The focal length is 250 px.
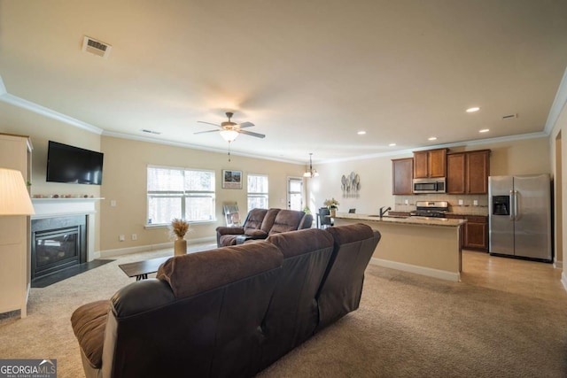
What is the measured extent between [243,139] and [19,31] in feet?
13.4

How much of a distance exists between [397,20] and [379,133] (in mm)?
3555

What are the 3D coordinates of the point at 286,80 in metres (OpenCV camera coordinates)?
(0.04, -1.24, 2.86)

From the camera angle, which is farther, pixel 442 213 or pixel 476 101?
pixel 442 213

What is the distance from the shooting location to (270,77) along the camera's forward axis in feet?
9.18

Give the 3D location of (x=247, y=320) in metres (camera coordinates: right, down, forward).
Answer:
(-0.22, 0.80, 1.55)

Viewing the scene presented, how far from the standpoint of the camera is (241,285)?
54.4 inches

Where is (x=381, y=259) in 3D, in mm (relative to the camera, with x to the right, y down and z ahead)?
(1759, 1274, 4535)

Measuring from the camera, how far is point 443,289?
11.1 feet

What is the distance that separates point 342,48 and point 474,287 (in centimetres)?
357

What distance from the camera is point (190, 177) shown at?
6.55 metres

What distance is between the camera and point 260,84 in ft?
9.77

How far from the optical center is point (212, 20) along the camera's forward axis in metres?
1.90

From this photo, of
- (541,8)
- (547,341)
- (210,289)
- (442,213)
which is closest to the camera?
(210,289)

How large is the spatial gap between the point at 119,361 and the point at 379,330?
2.15m

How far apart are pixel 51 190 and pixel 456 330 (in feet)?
19.3

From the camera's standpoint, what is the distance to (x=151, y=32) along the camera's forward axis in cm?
203

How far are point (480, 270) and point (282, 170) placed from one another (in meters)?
6.13

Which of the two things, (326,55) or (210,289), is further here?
(326,55)

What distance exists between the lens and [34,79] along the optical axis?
114 inches

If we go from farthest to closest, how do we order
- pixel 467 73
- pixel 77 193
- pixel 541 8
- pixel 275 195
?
pixel 275 195 → pixel 77 193 → pixel 467 73 → pixel 541 8

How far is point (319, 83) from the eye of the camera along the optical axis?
2.95 metres
